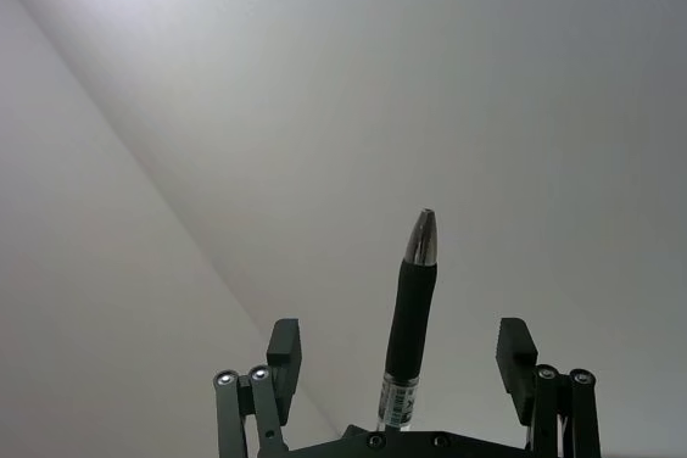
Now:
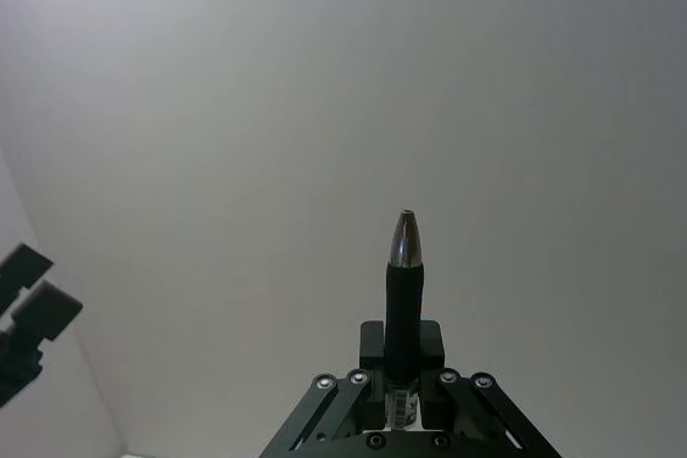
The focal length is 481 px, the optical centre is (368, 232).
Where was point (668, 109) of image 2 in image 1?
out of view
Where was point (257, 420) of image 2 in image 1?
[451, 398]
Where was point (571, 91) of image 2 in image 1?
out of view
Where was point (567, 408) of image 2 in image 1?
out of view
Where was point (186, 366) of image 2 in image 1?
[372, 358]
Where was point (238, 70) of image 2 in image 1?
[339, 79]
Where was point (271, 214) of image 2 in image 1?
[410, 207]
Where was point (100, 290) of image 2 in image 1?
[281, 306]
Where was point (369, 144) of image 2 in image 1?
[490, 111]
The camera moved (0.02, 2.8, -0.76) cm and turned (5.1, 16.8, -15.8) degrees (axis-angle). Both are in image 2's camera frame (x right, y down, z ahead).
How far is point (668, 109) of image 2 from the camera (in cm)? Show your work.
In image 1: out of view, so can't triangulate
Depth by eye ≈ 28.9 cm
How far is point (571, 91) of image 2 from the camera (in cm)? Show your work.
In image 1: out of view, so can't triangulate
Depth by eye ≈ 31.5 cm
